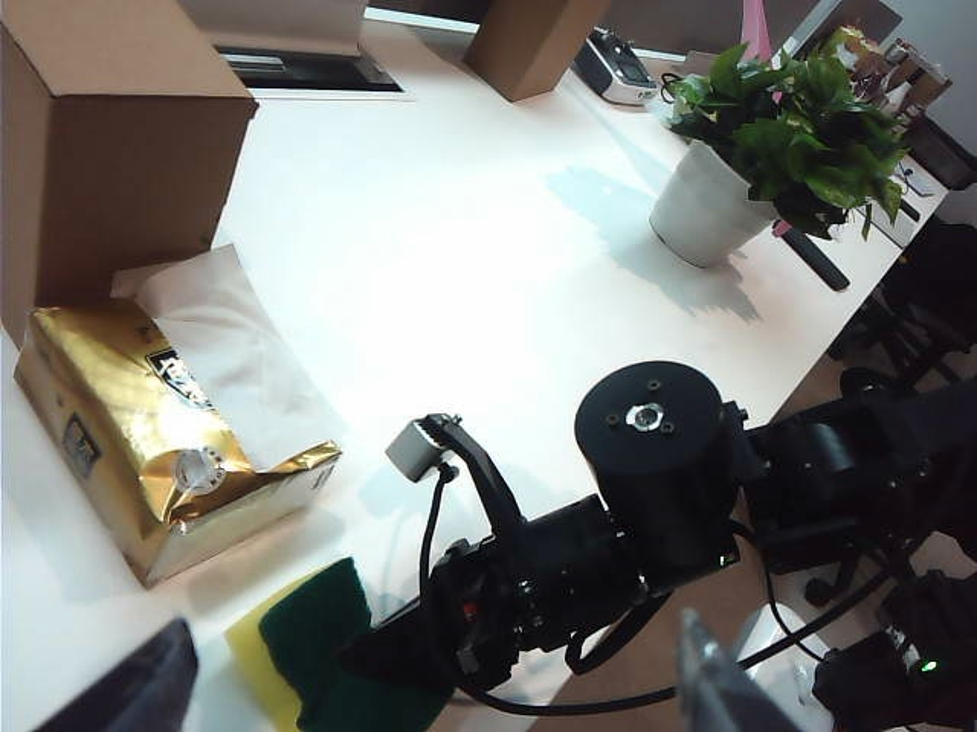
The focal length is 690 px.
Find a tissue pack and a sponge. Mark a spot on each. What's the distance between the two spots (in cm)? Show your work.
Tissue pack: at (161, 465), depth ≈ 31.6 cm
Sponge: at (286, 641), depth ≈ 32.5 cm
Difference in the image plane ≈ 9.9 cm
Depth difference = 32.5 − 31.6 = 0.9 cm
Straight-line distance = √(difference in the image plane² + depth difference²) = √(9.9² + 0.9²) = 9.9 cm
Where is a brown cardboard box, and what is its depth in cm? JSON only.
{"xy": [127, 115], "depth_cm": 29.2}
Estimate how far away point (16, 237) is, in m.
0.328
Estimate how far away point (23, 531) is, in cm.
32.2
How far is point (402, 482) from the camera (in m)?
0.455
